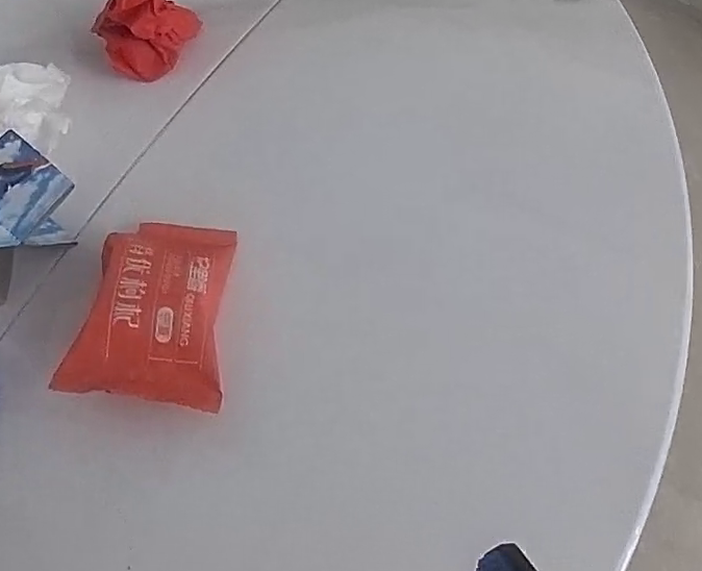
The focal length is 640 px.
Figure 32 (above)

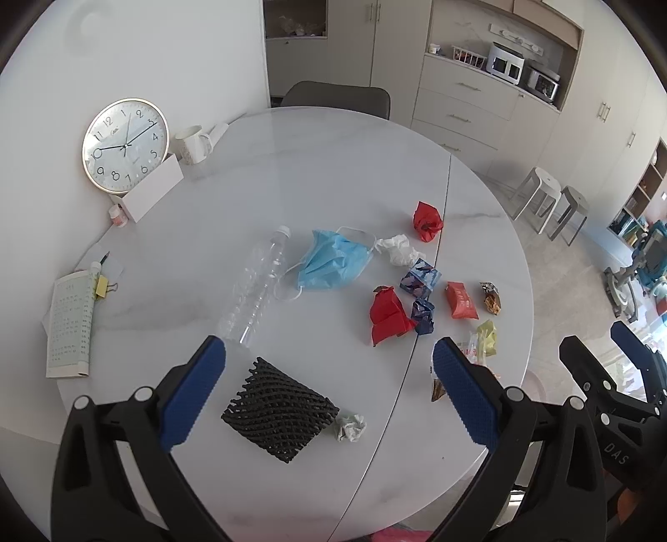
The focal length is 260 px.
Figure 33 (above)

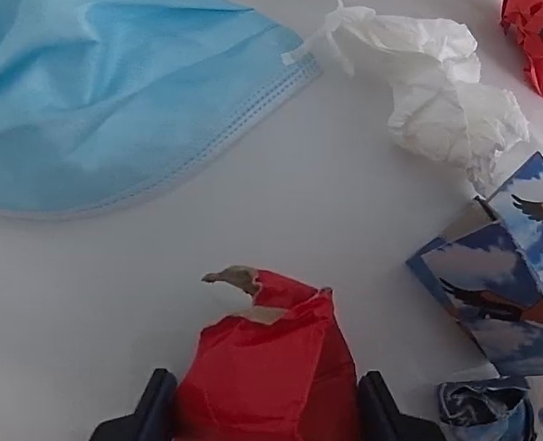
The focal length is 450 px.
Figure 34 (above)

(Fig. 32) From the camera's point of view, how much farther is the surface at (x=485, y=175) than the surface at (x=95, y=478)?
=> I'd say 7.9 cm.
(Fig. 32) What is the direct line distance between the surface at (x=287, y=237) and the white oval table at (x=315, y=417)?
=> Approximately 7.3 cm.
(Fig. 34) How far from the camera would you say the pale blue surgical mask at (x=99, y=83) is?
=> The pale blue surgical mask at (x=99, y=83) sits about 10.2 cm away.
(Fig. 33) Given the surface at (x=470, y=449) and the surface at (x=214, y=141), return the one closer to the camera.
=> Closer: the surface at (x=470, y=449)
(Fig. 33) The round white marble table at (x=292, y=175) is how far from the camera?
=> That's 59.2 cm.
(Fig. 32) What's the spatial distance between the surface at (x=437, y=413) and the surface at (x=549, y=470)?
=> They're about 4.4 cm apart.
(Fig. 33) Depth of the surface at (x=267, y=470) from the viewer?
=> 26.3 cm or so.
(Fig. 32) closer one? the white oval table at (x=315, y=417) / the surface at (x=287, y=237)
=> The white oval table at (x=315, y=417) is closer to the camera.
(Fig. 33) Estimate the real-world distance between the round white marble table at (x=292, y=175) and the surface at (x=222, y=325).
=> My estimate is 39.3 cm.
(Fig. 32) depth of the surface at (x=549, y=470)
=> It's 20.5 cm away.
